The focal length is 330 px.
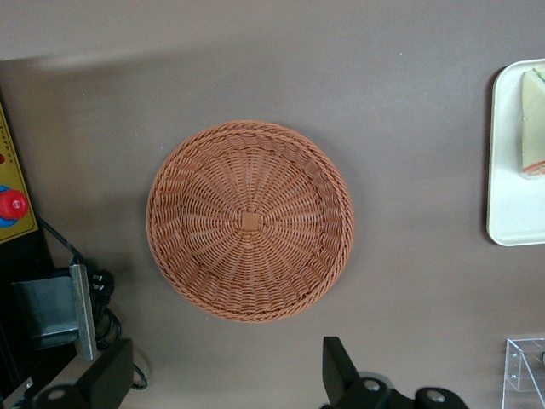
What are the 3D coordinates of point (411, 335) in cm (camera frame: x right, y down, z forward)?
(22.9, 21.2, 55.0)

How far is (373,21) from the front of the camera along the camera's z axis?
452mm

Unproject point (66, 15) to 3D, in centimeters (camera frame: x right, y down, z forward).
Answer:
(-29.4, -27.3, 46.5)

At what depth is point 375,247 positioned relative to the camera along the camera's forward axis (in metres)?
0.52

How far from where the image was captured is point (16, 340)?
0.45 metres

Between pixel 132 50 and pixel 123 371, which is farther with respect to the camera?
pixel 132 50

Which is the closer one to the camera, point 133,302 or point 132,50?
point 132,50

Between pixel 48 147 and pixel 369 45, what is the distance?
0.50 metres

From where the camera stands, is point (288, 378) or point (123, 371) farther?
point (288, 378)

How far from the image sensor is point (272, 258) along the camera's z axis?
0.52 metres

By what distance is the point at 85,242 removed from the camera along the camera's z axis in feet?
1.76

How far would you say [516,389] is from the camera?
56.2 cm

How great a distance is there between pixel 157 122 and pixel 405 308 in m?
0.49

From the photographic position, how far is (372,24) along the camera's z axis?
1.487 ft

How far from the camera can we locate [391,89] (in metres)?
0.47

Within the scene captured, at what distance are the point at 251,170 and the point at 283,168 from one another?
0.05 m

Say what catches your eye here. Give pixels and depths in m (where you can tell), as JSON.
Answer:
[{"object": "basket", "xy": [249, 221], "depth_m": 0.502}, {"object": "tray", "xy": [511, 213], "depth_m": 0.498}, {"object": "sandwich", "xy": [533, 141]}]

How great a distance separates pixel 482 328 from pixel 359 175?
1.086 ft
